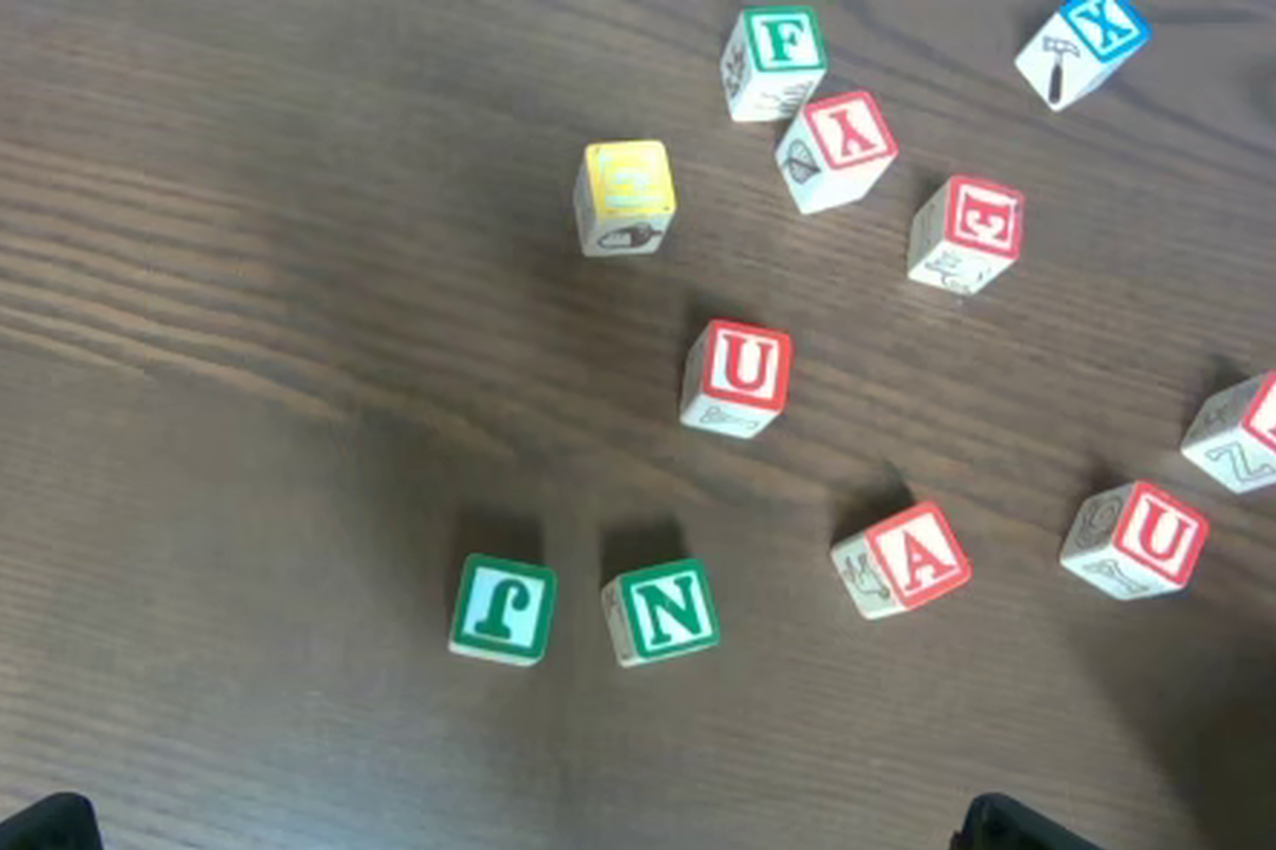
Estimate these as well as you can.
> Facing the same way as the lens, would the block at column 1265, row 422 be off to your left or right?
[A] right
[B] left
A
> Which vertical edge of the picture, right or left, is furthest from the block at column 1265, row 422?
[A] left
[B] right
A
> If the photo were read like a map with north at the top, which of the yellow-topped cube at column 623, row 197 or the block at column 1265, row 422 would be further south?
[A] the block
[B] the yellow-topped cube
A
